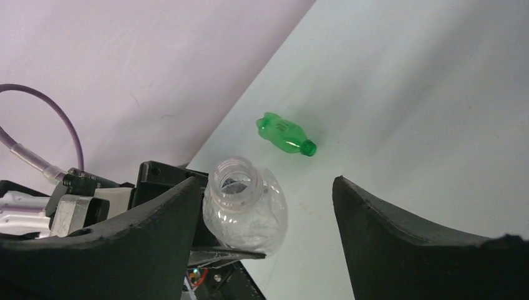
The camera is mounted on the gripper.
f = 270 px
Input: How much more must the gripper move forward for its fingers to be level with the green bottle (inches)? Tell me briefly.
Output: About 11.7 inches along the axis.
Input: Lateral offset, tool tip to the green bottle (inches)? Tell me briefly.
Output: It comes to 1.1 inches right.
